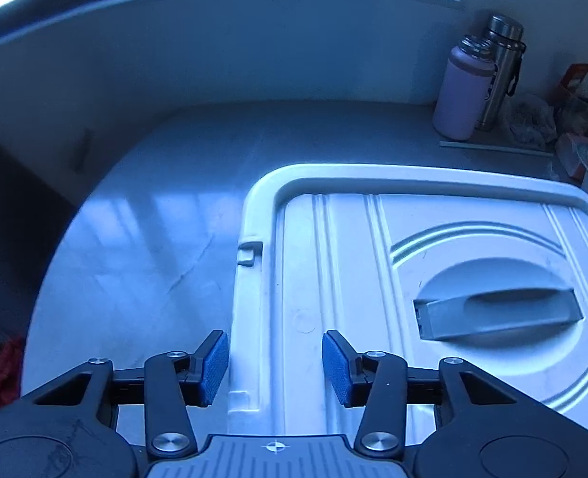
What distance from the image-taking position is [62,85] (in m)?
0.54

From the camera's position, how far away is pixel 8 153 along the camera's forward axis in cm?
62.3

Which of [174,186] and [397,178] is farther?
[174,186]

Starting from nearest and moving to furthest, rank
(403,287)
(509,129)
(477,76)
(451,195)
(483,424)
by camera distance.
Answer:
(483,424), (403,287), (451,195), (477,76), (509,129)

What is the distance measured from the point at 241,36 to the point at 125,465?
62.3 centimetres

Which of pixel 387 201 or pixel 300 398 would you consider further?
pixel 387 201

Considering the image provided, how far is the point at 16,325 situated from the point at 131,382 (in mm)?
709

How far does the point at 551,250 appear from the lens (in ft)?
0.68

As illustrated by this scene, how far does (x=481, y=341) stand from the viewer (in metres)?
0.17

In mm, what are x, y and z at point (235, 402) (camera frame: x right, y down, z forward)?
(-27, 77, 154)

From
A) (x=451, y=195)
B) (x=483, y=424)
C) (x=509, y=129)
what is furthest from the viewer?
(x=509, y=129)

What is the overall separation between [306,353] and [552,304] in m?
0.16

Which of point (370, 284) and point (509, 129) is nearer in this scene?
point (370, 284)

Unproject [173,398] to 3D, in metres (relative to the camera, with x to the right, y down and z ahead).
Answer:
(-0.028, 0.038, 0.075)

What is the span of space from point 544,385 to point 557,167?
0.61 m

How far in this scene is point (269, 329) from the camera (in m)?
0.18

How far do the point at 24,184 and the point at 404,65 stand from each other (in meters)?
0.87

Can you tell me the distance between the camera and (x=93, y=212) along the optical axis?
462 mm

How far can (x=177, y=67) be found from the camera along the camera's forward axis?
0.56 m

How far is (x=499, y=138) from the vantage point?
0.60 metres

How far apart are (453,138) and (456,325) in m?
0.51

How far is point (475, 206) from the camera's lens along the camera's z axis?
0.23m

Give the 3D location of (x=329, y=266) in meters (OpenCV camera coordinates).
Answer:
(0.020, 0.016, 0.203)
